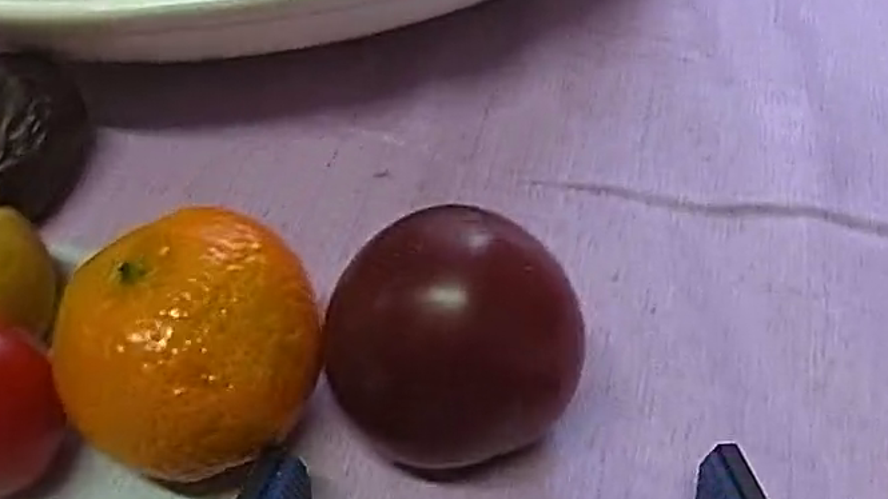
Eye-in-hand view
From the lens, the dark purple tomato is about 10.6 cm away.
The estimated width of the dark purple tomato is 3.6 cm.
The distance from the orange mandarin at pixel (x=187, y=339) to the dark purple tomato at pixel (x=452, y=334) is 3.6 cm.
